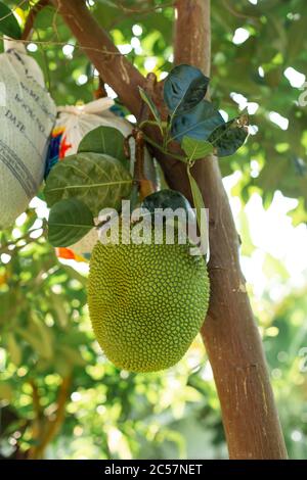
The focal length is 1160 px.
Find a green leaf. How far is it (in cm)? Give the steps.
Location: (198, 205)
Opposite edges: (189, 165), (208, 252)
Size in the image = √((208 − 189)² + (252 − 165)²) = 89 px
True size ≈ 16.2 cm
Depth = focal length × true size ÷ size in the image = 1160 × 16.2 ÷ 89 = 211.1 cm
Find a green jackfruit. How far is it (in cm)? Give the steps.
Location: (146, 302)
Opposite edges: (143, 371), (148, 244)
Size in the image = √((148 − 143)² + (371 − 244)²) = 127 px
True size ≈ 23.6 cm
Depth = focal length × true size ÷ size in the image = 1160 × 23.6 ÷ 127 = 215.6 cm
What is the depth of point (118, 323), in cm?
215.9
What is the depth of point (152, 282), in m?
2.142
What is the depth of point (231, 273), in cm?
228.4
